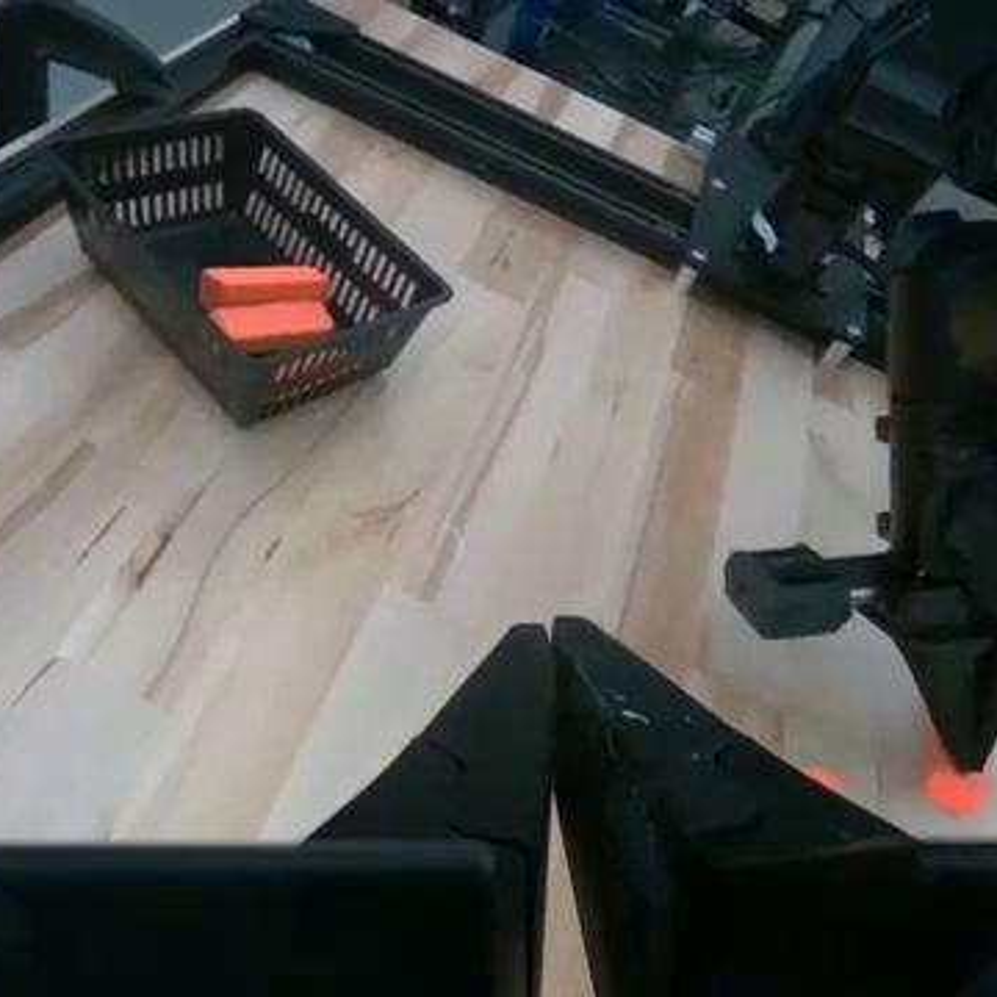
Query: Where along the depth axis is the black bin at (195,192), counting from the camera (cm)? Number only.
Result: 44.8
Query: What is the projected distance from the fingertips to the orange eraser at (236,286) along the approach direction (cm)? Number only.
Result: 31.7
Query: For a straight-on approach to the black bin, what lateral and vertical repositioning does the gripper need first (cm)? Number only. Positive means right and up.
Result: [-15.2, 5.1]
Query: Move the end effector until it points at the orange eraser at (236,286) — how far in each direction, sideways and vertical (cm)? Number only. Use signs: + is right and up.
Result: [-11.9, 1.1]
